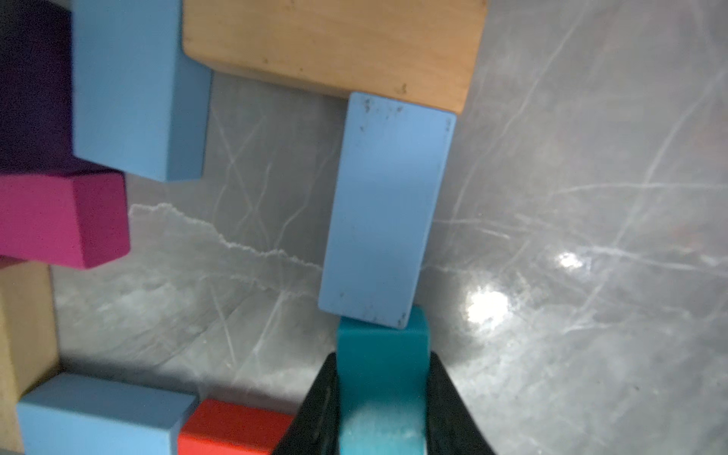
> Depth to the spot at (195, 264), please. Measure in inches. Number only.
3.7
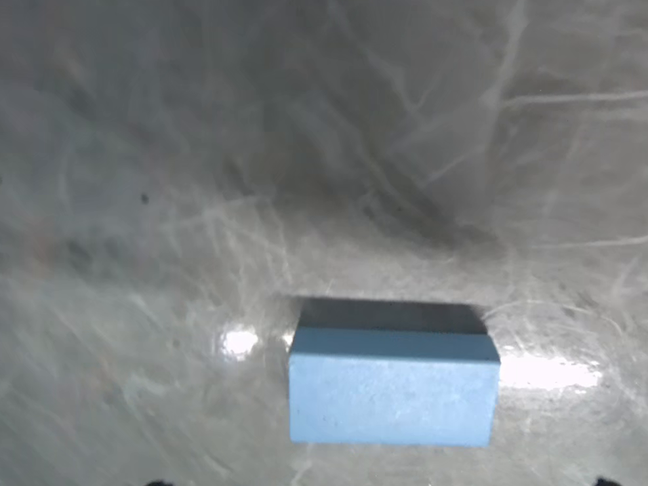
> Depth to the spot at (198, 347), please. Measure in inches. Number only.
5.6
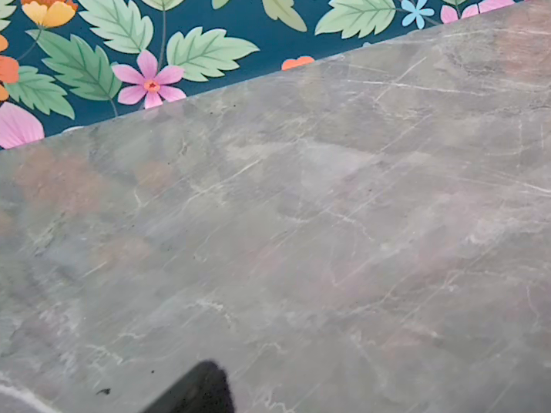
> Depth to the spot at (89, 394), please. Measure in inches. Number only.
12.3
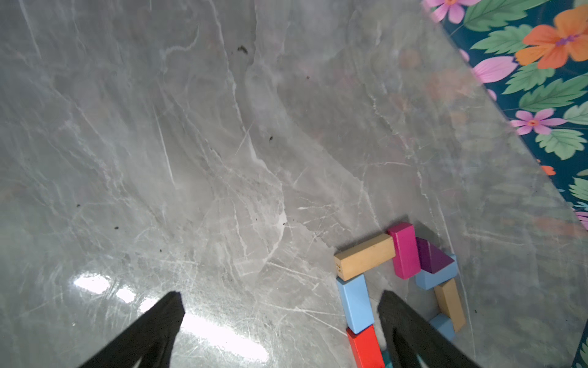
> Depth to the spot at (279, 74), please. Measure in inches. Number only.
8.3
